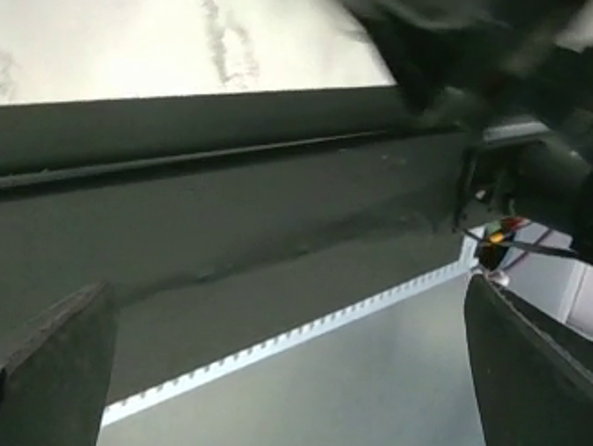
Distance of pixel (118, 35) from the lens? roughly 27.5 cm
nearer the camera? pixel (349, 120) or pixel (396, 327) pixel (349, 120)
in the picture how much farther away pixel (57, 155) is than pixel (4, 439) roughly 18.7 cm
